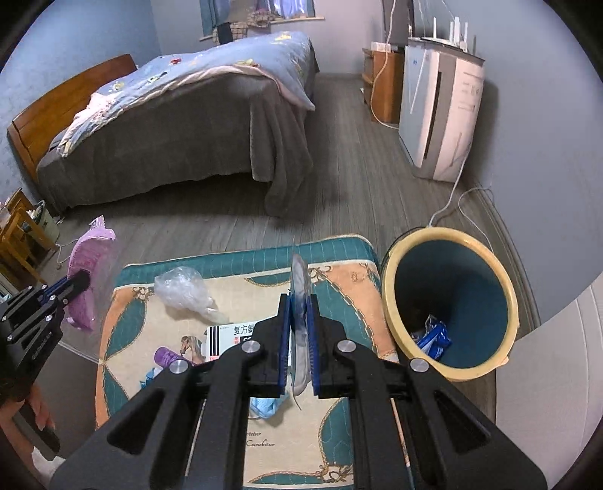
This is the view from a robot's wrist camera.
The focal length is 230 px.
Estimate depth: the blister pack near [300, 279]. Use centimetres.
12.2 cm.
I need to know which is nearer the camera, the surface at [481, 255] or the white appliance near [441, 109].
The surface at [481, 255].
how far between the blue mask near [263, 408] and the medicine box near [234, 333]
Use centimetres.
11.3 cm.
What depth would a depth sensor at the camera report for the bed near [181, 124] (centimetres)?
61.9 cm.
Find the distance between the mat near [339, 286] and the camera. Use centimetres.
34.2 cm.
What distance is there between the blister pack near [300, 279] and the white appliance near [441, 109] (centimetres)?
89.6 cm.
The purple tube near [167, 356] to the bed near [181, 124], how far (centimetres)?
69.2 cm.
